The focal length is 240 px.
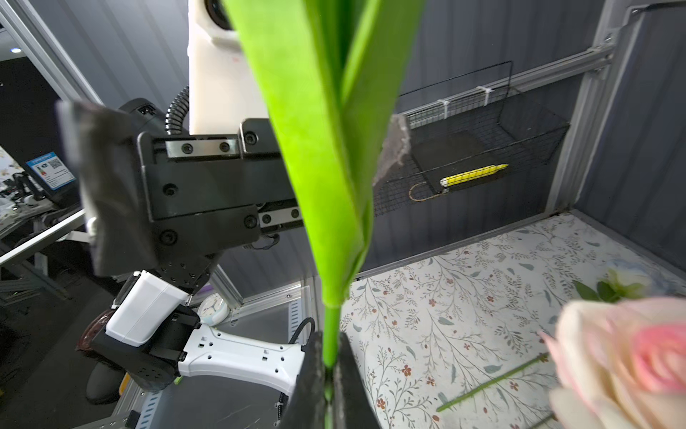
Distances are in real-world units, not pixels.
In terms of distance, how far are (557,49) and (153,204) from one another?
2.502 feet

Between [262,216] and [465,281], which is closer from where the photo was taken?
[262,216]

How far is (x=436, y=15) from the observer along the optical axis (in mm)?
451

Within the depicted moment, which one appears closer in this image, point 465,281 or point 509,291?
point 509,291

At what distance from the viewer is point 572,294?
0.513 m

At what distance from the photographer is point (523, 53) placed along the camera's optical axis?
0.505m

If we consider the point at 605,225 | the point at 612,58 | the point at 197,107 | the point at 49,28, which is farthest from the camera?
the point at 605,225

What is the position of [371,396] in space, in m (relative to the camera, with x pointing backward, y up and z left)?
(-0.476, -0.347, -0.082)

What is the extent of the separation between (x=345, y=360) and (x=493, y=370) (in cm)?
54.2

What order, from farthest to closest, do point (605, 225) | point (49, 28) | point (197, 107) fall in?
point (605, 225) > point (49, 28) > point (197, 107)

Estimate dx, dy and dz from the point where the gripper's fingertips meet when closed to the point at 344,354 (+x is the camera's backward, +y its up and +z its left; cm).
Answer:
(1.7, 0.6, -0.5)

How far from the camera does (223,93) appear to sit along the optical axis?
5.68 inches

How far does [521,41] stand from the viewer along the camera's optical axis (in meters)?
0.493

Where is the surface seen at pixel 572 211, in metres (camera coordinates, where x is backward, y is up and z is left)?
(-0.688, -0.005, -0.696)

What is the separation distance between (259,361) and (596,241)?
80.5 centimetres

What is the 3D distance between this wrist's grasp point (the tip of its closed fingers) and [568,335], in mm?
105

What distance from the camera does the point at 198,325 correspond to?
15.84 inches

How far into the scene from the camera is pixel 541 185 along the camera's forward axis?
698 millimetres

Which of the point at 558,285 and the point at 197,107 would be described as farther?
the point at 558,285

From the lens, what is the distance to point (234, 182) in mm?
138

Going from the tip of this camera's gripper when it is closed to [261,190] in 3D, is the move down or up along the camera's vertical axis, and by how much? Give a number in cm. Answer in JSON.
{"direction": "up", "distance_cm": 6.1}

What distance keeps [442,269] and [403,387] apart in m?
0.295

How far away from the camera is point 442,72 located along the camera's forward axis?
500mm

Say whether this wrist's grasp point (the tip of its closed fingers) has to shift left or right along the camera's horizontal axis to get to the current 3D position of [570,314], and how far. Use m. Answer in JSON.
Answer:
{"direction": "right", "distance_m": 0.111}

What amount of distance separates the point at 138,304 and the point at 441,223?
2.304ft

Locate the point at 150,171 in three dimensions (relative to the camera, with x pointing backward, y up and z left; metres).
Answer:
(-0.121, 0.018, 0.091)

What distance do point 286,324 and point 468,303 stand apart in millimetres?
461
